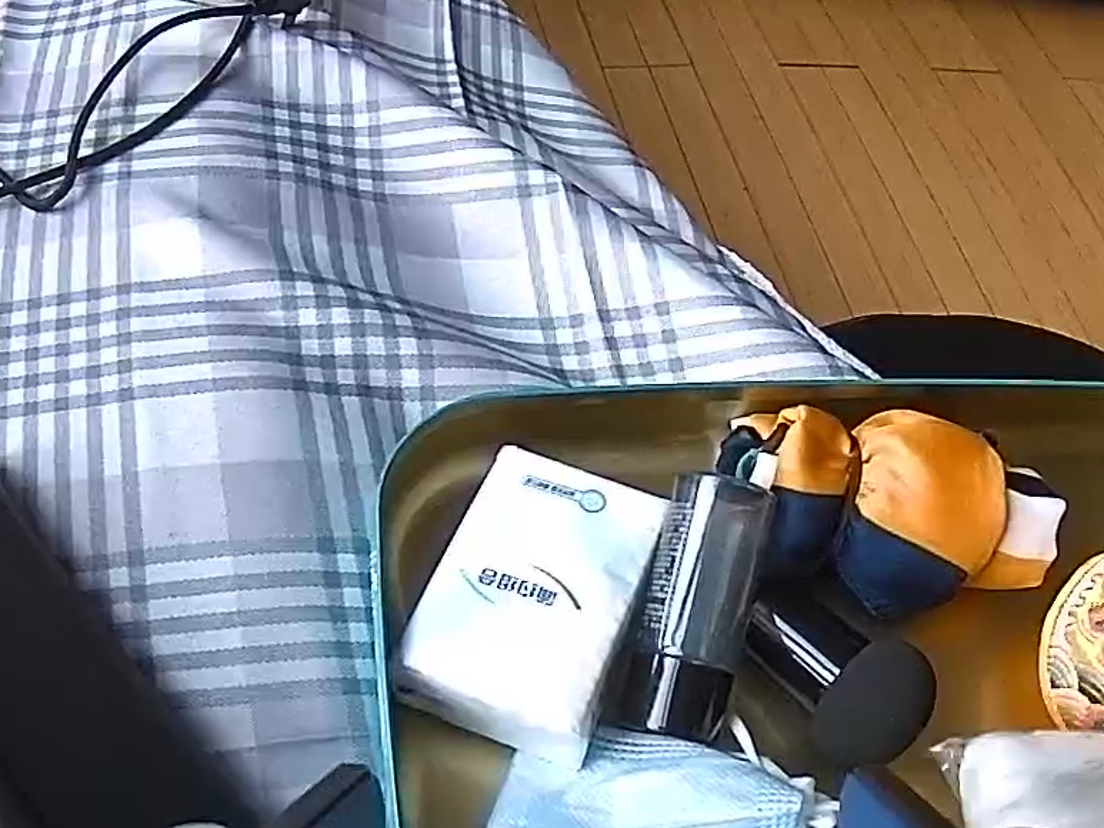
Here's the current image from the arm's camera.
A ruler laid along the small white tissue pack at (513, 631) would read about eight centimetres.
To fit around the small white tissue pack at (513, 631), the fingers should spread five centimetres.
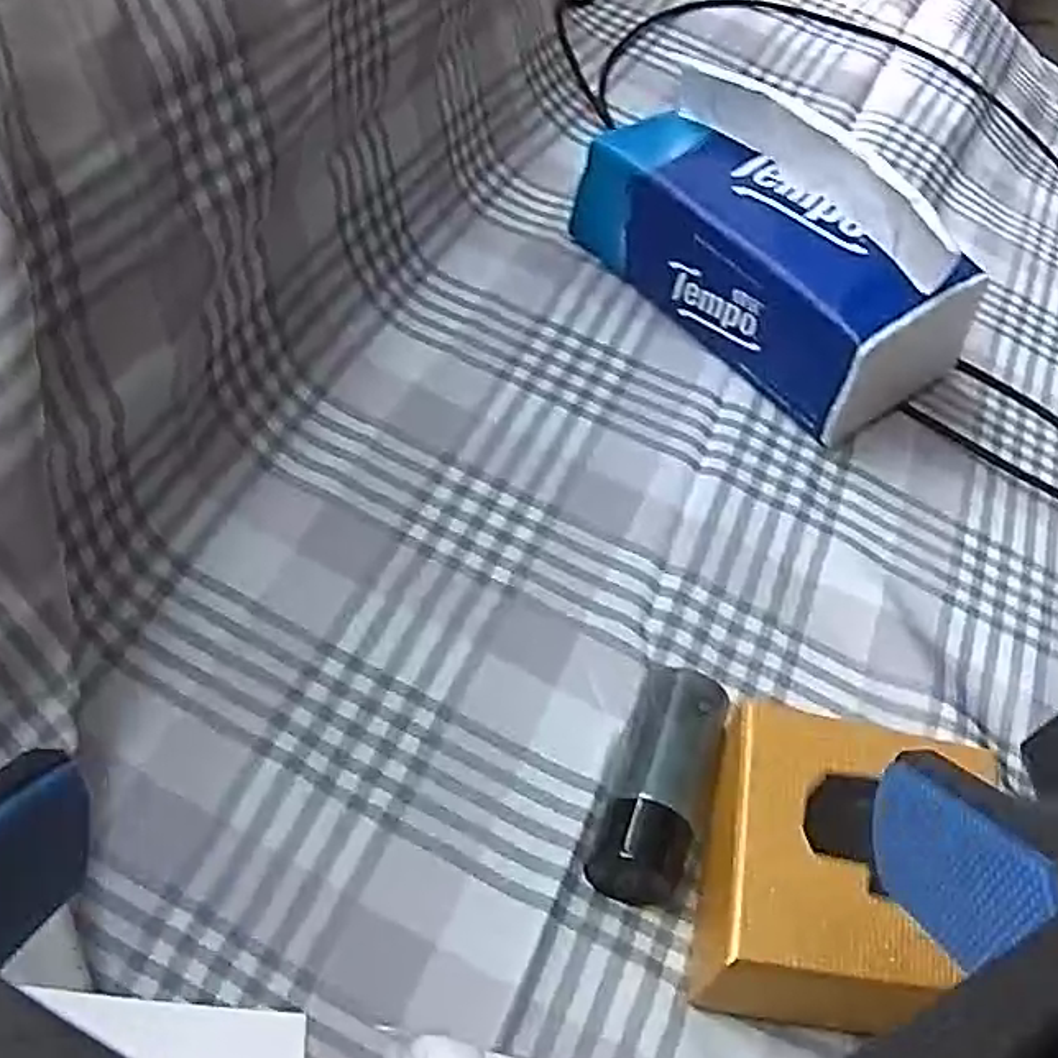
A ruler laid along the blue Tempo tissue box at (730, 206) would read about eighteen centimetres.
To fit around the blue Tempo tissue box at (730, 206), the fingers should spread eleven centimetres.
